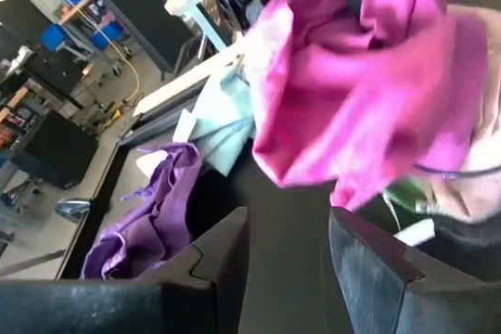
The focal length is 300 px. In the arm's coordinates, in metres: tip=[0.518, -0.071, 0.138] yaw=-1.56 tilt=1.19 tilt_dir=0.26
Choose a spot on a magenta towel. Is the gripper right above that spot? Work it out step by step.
Magenta towel: at (334, 137)
Spot straight below the gripper: (395, 325)
Gap right in the image ~ 0.020 m (measured parallel to the ground, though from here the point appears left of the landing spot)
Gap up in the image ~ 0.040 m
Image right, in the arm's axes = (cos(yaw), sin(yaw)) = (cos(-1.56), sin(-1.56)) = (0.011, -1.000)
Image up, in the arm's axes = (-sin(yaw), cos(yaw)) = (1.000, 0.011)
Move = gap right * image right + gap up * image up = 0.020 * (0.011, -1.000) + 0.040 * (1.000, 0.011) = (0.040, -0.020) m
Goal = tip + move = (0.518, -0.071) + (0.040, -0.020) = (0.558, -0.091) m
Distance to move = sqrt(0.040**2 + (-0.020)**2) = 0.045 m
Lined up (within 0.02 m)? 0.045 >= 0.02, so no
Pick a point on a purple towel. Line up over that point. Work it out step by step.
Purple towel: at (148, 237)
Spot straight below the gripper: (395, 325)
Gap right in the image ~ -0.204 m
Gap up in the image ~ 0.103 m
Image right, in the arm's axes = (cos(yaw), sin(yaw)) = (cos(-1.56), sin(-1.56)) = (0.011, -1.000)
Image up, in the arm's axes = (-sin(yaw), cos(yaw)) = (1.000, 0.011)
Move = gap right * image right + gap up * image up = -0.204 * (0.011, -1.000) + 0.103 * (1.000, 0.011) = (0.101, 0.205) m
Goal = tip + move = (0.518, -0.071) + (0.101, 0.205) = (0.619, 0.134) m
Distance to move = sqrt(0.101**2 + 0.205**2) = 0.229 m
Lined up before the move (within 0.02 m)? 0.229 >= 0.02, so no
